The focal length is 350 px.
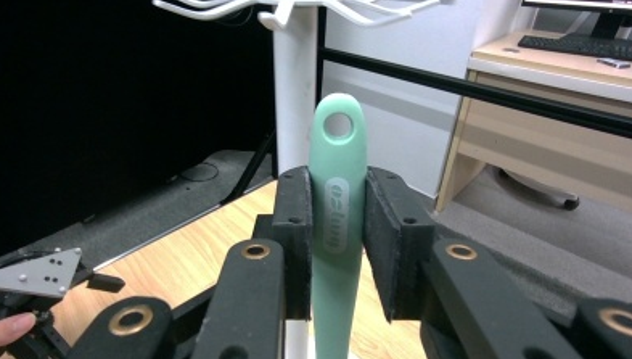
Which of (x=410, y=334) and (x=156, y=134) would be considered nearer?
(x=410, y=334)

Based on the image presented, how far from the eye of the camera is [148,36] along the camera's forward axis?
1.288 meters

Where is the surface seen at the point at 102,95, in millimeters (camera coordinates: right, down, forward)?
(-791, -309, 1255)

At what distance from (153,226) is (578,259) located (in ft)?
5.841

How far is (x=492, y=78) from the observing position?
1255mm

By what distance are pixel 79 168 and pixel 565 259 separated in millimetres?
1947

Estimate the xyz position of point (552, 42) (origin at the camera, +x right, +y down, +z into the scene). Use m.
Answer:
(0.873, -0.506, 1.298)

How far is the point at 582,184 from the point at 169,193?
1731 millimetres

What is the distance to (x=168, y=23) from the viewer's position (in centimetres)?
132.2

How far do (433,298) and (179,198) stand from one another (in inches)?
69.64

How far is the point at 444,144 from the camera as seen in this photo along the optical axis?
147.9 cm

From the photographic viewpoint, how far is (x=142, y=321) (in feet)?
0.183

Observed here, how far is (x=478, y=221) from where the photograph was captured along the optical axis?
1607mm

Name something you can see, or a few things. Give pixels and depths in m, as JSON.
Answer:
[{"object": "spatula handle", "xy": [336, 214], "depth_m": 0.107}, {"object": "keyboard", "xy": [584, 45], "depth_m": 1.262}]

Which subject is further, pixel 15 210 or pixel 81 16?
pixel 15 210

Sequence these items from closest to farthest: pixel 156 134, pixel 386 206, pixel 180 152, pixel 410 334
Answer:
pixel 386 206 → pixel 410 334 → pixel 156 134 → pixel 180 152

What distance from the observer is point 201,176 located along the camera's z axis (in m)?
1.862

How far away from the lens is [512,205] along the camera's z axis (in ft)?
5.650
